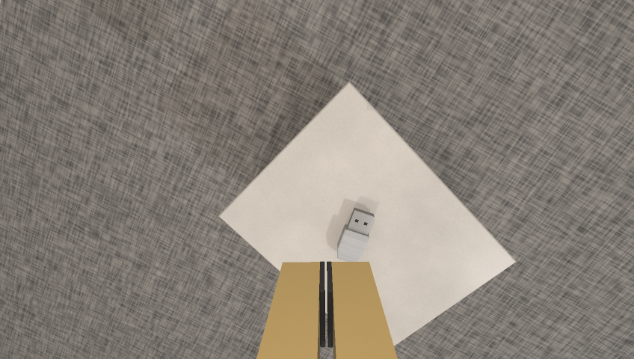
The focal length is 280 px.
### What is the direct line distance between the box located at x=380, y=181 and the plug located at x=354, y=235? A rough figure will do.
3 centimetres

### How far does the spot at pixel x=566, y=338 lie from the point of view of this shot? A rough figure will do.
27 centimetres

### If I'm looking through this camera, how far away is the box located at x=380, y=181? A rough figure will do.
16 centimetres

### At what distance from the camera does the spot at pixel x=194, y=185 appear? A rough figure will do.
25 centimetres

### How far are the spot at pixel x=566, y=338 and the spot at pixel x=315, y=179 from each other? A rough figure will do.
30 centimetres

